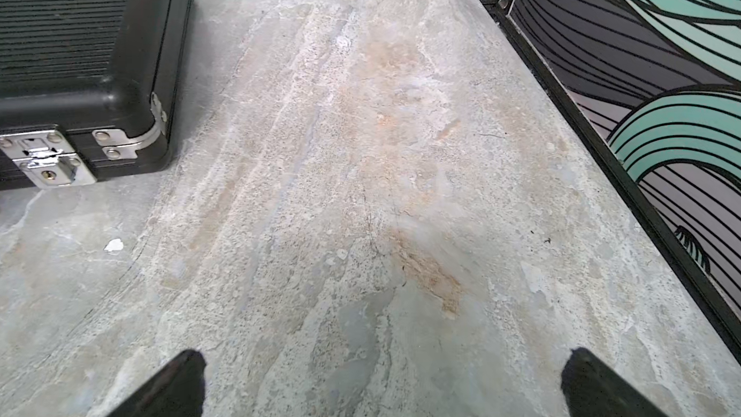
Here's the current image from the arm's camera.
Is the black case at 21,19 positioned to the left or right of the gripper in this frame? Left
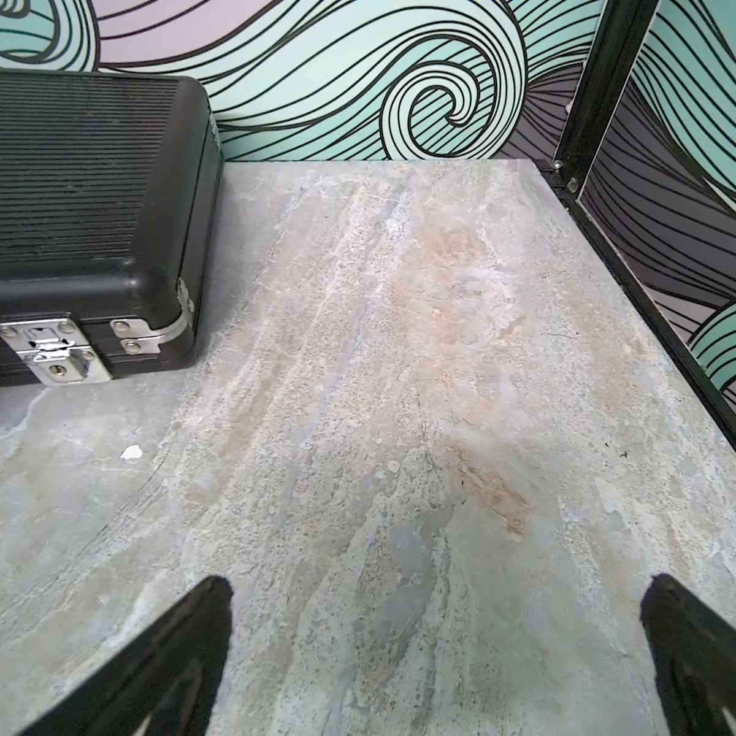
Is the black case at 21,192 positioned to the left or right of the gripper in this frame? Left
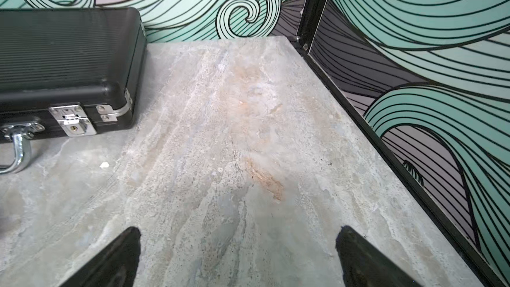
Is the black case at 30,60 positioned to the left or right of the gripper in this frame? Left
